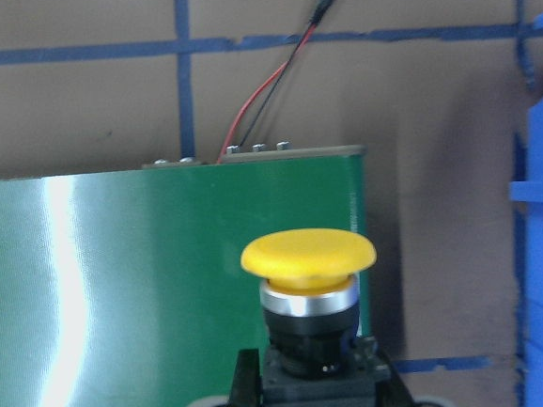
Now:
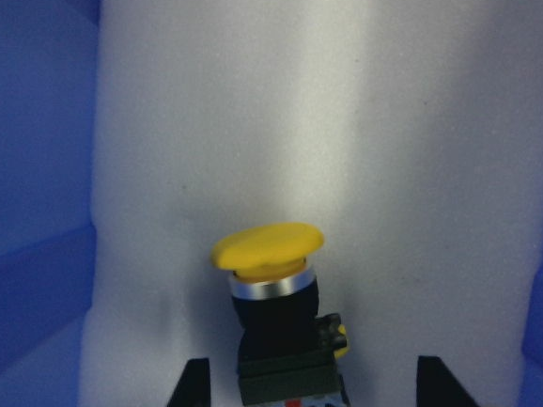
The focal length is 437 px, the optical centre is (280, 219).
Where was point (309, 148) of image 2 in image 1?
out of view
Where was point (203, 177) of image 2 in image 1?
out of view
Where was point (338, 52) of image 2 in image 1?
out of view
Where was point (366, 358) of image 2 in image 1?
out of view
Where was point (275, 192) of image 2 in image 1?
out of view
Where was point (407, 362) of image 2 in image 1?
out of view
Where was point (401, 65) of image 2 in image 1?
out of view
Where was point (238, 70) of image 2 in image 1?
out of view
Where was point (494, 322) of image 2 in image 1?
out of view
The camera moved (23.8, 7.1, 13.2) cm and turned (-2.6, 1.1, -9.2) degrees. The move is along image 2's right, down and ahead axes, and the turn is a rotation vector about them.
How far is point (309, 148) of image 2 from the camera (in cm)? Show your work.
In image 1: out of view, so can't triangulate
Depth by eye ≈ 16.6 cm
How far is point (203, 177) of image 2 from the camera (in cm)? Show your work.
In image 1: out of view, so can't triangulate
Depth by eye ≈ 16.7 cm
